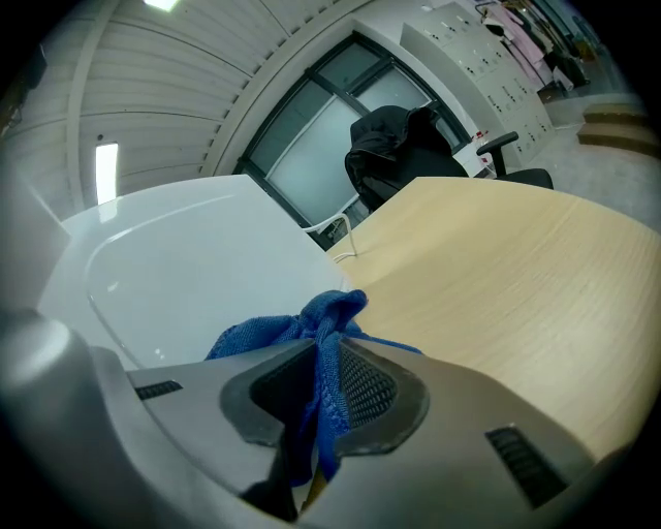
If you measured straight from point (449, 157) to point (301, 191) with a ruler, what would you get (cm)? Tell me briefly.
Answer:
Estimated: 211.8 centimeters.
Determine whether point (357, 176) is positioned at a distance of less than 38 centimeters from the camera. (Y/N)
Answer:
N.
Estimate the true distance between point (399, 221) and point (443, 331). In cm, please. Tell me briefly.
Answer:
roughly 30.3 centimeters
How far from the camera would you say point (449, 157) is (cm)? Tell me briefly.
Answer:
63.1 centimeters, roughly.
What's the distance between point (357, 176) and point (278, 126) (cm)? Tell me briefly.
Answer:
About 237.4 centimeters apart.
Point (443, 331) is how far from the camera (cm)? Tell me briefly.
Answer:
I'd estimate 11.2 centimeters.
Which is more close to camera, point (399, 221) or point (278, 126)? Tell me briefly.
Answer:
I'd say point (399, 221).
